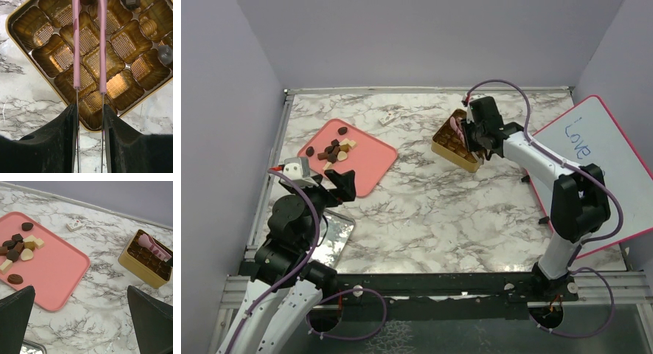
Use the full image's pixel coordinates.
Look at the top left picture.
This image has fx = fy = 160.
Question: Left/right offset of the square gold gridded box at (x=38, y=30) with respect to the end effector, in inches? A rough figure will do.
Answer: 3 in to the left

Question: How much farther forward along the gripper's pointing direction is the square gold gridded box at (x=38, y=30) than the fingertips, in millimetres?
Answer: 131 mm

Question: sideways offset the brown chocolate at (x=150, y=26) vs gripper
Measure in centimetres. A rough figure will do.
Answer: 8 cm to the right

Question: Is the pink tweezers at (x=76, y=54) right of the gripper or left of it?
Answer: Left

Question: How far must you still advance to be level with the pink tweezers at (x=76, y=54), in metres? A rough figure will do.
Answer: 0.03 m

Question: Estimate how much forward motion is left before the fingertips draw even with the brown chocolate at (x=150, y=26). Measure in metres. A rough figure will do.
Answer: 0.12 m

